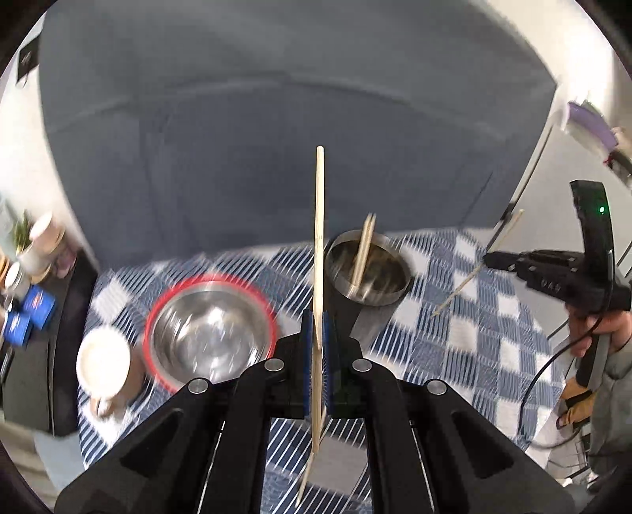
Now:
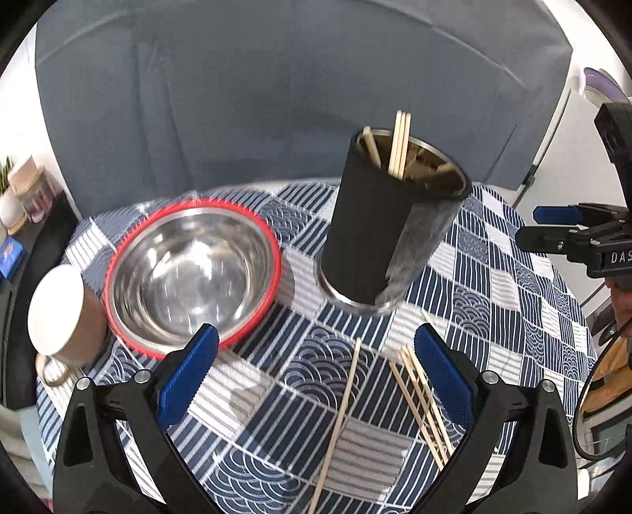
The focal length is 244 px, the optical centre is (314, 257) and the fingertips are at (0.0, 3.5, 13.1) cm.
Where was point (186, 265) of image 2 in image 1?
[203, 328]
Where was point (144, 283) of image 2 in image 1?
[173, 340]
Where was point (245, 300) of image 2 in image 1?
[251, 356]
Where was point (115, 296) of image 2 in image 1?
[152, 350]
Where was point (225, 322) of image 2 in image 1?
[237, 371]
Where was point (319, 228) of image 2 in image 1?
[304, 292]
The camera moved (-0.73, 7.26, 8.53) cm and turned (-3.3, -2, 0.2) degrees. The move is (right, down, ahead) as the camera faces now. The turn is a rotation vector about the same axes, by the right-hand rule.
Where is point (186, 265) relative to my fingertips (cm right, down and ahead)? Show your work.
In image 1: (203, 328)
Lens distortion: too large to triangulate
Depth by eye ≈ 23.9 cm
Right of the camera ≈ -14.0 cm
Down from the camera ≈ 0.9 cm
Offset = (right, down, depth) − fingertips = (-14.0, 0.9, 23.9) − (0.0, 3.5, 13.1) = (-14.0, -2.6, 10.8) cm
Between the fingers? no
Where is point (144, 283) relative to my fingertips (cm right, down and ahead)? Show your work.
In image 1: (173, 340)
Lens distortion: large, but it has little effect on this depth
With the camera's turn undone = (173, 340) rotated by (3.3, 2, -0.2) degrees = (187, 324)
Disparity in x = 187 − 144 = 43 px
Pixels from centre = 187 − 314 = -127 px
Depth = (focal length × move right − pixels from centre × move ahead) ÷ disparity = (244 × (-0.73) − (-127) × 8.53) ÷ 43 = (-178.12 − (-1083.31)) ÷ 43 = 905.19 ÷ 43 = 21.1 cm
Right of the camera ≈ -18.0 cm
Down from the camera ≈ 2.7 cm
Offset = (right, down, depth) − fingertips = (-18.0, 2.7, 21.1) − (0.0, 3.5, 13.1) = (-18.0, -0.8, 8.0) cm
Between the fingers? no
